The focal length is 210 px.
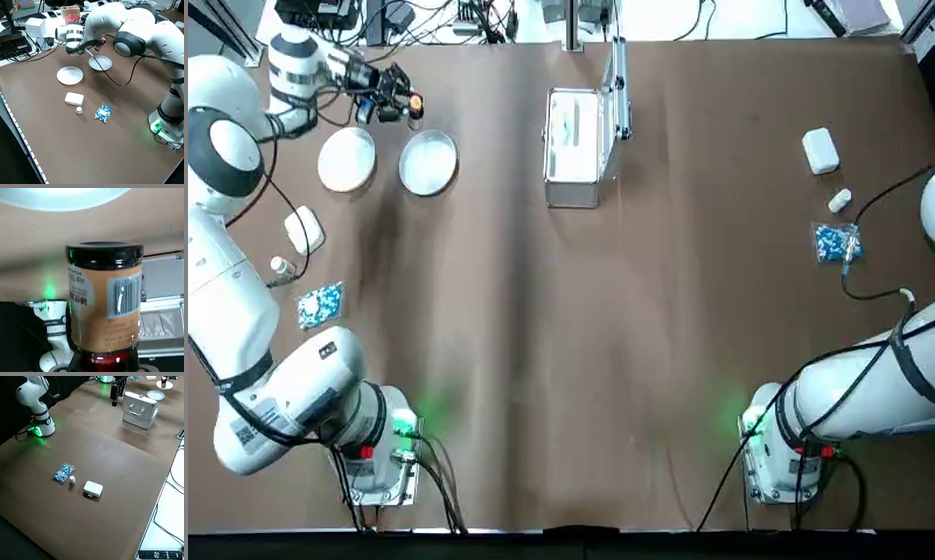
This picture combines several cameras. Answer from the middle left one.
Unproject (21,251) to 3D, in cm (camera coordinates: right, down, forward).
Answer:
(-14.3, -5.7, 45.0)

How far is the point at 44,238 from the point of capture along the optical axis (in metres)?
0.391

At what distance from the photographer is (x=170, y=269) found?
492 mm

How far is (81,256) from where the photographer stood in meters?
0.104

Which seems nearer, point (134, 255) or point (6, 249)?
point (134, 255)

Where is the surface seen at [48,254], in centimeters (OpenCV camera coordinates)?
(-9.3, -5.6, 47.7)

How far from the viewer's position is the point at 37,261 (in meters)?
0.519

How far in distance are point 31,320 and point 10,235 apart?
37.57 inches

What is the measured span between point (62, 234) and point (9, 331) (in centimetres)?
90.4

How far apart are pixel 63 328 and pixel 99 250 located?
1196mm

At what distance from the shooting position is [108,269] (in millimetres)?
101

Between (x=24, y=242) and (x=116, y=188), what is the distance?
232 mm

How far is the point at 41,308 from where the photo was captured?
1.243 meters

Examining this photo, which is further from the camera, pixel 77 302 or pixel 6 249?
pixel 6 249

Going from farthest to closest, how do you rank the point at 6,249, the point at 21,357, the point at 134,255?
1. the point at 21,357
2. the point at 6,249
3. the point at 134,255

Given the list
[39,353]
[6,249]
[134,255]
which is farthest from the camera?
[39,353]

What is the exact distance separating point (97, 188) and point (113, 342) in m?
0.186

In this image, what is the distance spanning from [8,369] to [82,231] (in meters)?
0.944

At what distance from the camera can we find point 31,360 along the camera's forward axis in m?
1.173

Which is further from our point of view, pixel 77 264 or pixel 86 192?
pixel 86 192

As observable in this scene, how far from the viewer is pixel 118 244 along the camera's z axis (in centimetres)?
10.9

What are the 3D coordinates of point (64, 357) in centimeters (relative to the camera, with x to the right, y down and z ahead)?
(-15.4, 45.2, 121.5)

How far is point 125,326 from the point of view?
0.113 meters
